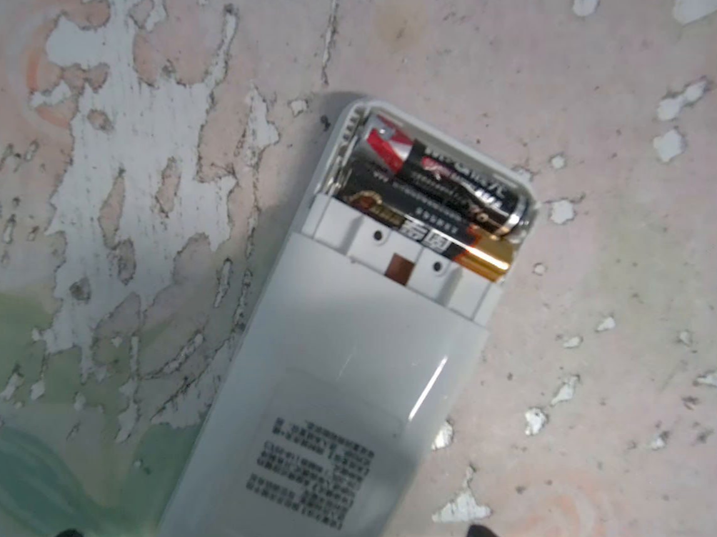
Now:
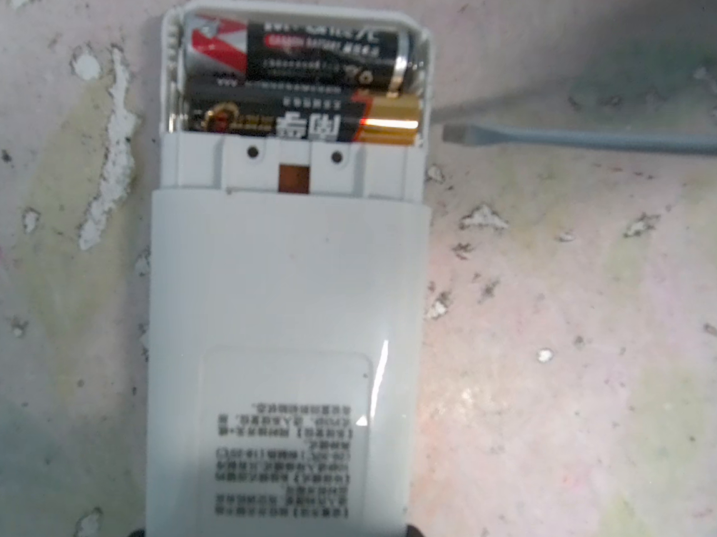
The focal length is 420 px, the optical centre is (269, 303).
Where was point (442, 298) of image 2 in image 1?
[662, 435]
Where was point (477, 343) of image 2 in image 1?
[680, 476]
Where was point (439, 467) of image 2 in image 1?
out of view
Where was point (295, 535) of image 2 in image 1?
moved
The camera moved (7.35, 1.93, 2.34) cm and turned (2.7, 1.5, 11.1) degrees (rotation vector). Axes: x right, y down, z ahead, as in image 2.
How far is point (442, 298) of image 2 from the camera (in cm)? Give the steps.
Match in image 1: (662, 435)
Lens distortion: small, but non-square pixels can throw off triangulation
Estimated depth ≈ 9.7 cm
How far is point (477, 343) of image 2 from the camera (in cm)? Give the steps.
Match in image 1: (680, 476)
Lens distortion: small, but non-square pixels can throw off triangulation
Estimated depth ≈ 9.8 cm
